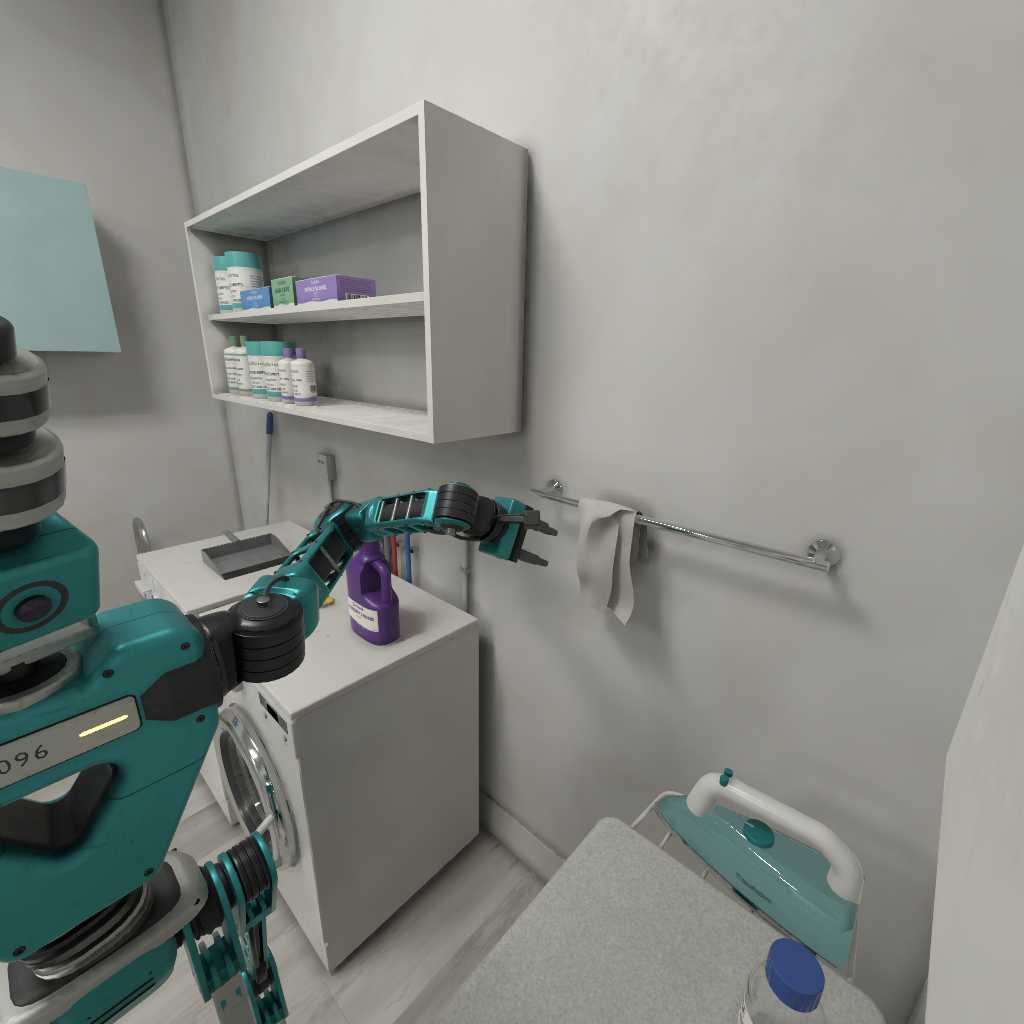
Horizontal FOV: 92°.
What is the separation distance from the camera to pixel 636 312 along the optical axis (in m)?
0.956

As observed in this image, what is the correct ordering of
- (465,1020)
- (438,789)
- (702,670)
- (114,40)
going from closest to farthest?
(465,1020) → (702,670) → (438,789) → (114,40)

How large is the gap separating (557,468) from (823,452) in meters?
0.549

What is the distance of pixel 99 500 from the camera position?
90.36 inches

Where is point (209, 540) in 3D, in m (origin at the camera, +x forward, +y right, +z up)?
(1.955, -1.212, -0.114)

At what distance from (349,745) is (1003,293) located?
1.426 meters

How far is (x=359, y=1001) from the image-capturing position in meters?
1.247

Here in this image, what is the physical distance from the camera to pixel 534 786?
4.901 ft

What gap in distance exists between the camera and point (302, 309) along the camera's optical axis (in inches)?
52.18

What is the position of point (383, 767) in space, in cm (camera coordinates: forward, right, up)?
(126.7, -33.4, -66.4)

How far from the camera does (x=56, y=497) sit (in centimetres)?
39.8

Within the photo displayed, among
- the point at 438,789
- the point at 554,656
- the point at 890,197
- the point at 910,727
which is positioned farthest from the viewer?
the point at 438,789

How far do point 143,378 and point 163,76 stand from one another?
1.305 m

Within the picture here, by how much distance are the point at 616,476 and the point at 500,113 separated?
0.835 meters

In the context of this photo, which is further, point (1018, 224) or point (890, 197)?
point (890, 197)

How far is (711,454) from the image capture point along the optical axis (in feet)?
3.007

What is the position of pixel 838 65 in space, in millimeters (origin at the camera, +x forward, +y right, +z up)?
(683, 457, 625)

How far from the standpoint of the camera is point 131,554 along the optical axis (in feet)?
7.989

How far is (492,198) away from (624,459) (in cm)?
60.1

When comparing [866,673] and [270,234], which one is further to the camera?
[270,234]

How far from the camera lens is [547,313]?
43.19 inches

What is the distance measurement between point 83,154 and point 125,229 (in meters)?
0.274

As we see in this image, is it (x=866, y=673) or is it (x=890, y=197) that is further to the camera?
(x=866, y=673)
